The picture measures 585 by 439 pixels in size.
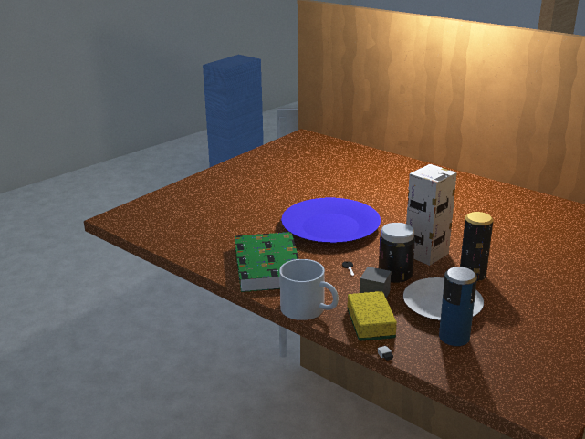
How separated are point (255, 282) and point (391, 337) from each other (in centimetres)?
29.7

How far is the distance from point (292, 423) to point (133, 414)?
1.786ft

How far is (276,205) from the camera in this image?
5.818ft

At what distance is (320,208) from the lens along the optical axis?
173.3cm

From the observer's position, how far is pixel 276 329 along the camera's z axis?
290.0 centimetres

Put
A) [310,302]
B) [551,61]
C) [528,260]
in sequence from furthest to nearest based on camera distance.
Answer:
1. [551,61]
2. [528,260]
3. [310,302]

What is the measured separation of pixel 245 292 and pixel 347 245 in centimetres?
28.3

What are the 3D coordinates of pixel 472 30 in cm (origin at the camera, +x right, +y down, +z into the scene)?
(44.2, -46.4, 178.8)

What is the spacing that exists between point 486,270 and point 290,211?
48.0 centimetres

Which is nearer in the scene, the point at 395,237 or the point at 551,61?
the point at 395,237

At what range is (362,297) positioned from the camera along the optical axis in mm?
1341

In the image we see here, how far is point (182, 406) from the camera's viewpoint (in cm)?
250.1

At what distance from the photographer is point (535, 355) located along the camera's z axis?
4.060ft

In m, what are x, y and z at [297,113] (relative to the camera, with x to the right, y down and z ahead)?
(0.017, -0.397, 2.716)

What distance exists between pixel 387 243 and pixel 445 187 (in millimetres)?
169

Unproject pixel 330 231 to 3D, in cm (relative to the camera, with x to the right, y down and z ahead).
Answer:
(8.7, 2.7, 164.1)

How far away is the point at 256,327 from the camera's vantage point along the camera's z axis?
2.918m

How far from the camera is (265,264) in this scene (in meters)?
1.462

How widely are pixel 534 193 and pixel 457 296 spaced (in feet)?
2.346

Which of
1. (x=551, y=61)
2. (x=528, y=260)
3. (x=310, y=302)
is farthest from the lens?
(x=551, y=61)

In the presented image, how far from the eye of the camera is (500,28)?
1.740 m

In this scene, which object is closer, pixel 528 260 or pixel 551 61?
pixel 528 260
